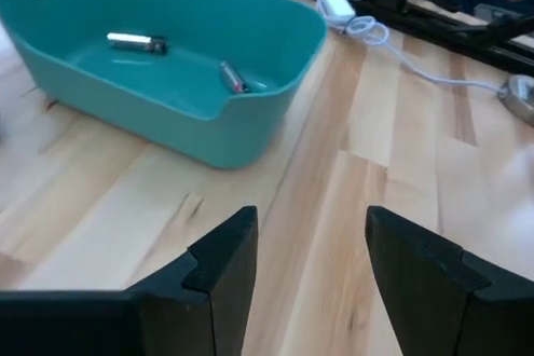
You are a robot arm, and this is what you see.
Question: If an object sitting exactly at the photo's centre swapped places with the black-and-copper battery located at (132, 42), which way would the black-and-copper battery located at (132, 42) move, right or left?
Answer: Right.

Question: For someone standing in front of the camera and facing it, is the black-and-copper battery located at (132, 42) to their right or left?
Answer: Right.

